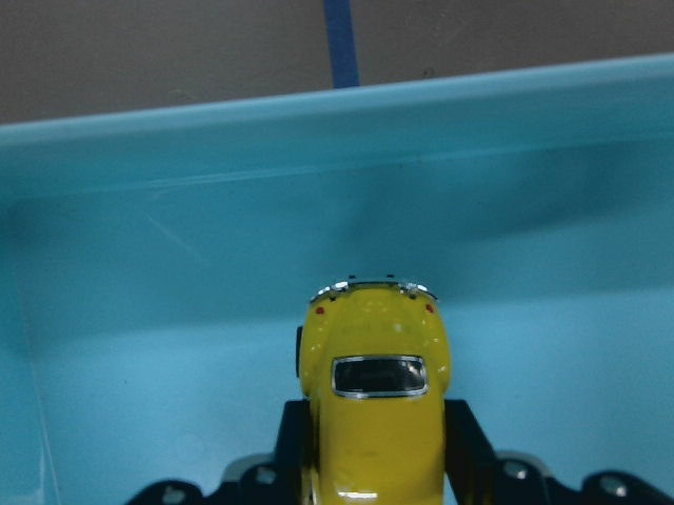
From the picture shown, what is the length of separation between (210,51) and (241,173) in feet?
0.161

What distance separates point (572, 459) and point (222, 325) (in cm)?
15.6

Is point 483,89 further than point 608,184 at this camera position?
No

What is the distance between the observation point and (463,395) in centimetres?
20.1

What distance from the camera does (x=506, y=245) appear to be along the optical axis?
19.1cm

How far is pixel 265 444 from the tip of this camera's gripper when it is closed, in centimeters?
6.9

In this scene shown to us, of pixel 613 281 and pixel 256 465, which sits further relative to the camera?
pixel 613 281

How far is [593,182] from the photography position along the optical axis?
186 millimetres

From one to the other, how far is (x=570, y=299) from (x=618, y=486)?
0.101 metres

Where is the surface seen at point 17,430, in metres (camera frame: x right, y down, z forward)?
(-0.134, 0.075, 0.198)

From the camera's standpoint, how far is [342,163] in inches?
7.38

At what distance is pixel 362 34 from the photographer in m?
0.186

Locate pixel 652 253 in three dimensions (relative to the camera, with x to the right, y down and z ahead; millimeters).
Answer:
(120, 1, 189)

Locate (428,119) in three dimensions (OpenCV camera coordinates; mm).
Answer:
(20, -30, 113)

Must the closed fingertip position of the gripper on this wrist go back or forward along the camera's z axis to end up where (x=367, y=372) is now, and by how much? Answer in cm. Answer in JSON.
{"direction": "back", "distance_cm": 2.9}

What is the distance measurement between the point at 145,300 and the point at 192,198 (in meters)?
0.047

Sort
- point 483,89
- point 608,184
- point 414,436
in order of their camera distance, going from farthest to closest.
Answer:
point 608,184 → point 414,436 → point 483,89

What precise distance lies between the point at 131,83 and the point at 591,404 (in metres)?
0.227

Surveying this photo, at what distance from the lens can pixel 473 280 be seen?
0.634 feet

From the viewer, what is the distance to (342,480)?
0.125m

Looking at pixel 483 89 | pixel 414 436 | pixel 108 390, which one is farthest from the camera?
pixel 108 390

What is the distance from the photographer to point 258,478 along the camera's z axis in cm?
10.7

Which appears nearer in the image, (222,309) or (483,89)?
(483,89)

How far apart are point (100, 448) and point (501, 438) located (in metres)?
0.172

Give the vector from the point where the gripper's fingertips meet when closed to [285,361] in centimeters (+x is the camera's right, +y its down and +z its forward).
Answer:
(-3.5, -1.3, 4.2)

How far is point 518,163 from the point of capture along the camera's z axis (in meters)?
0.186

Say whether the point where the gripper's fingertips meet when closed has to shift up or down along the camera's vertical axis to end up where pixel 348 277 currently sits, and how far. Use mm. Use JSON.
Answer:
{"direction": "up", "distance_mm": 49}
